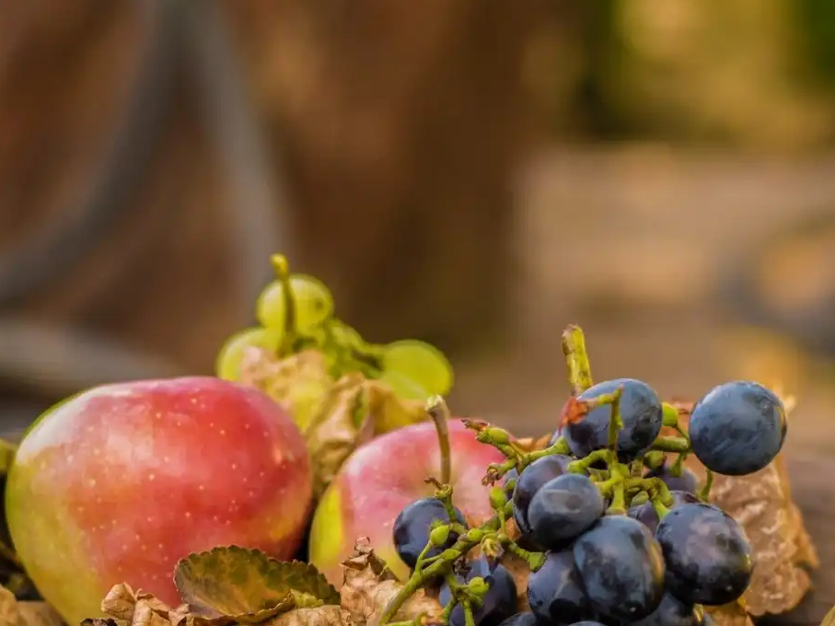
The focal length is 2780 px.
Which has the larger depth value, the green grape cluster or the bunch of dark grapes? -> The green grape cluster.
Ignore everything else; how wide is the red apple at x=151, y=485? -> Approx. 2.9 inches.
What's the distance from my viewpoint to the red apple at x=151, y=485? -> Approx. 26.5 inches.
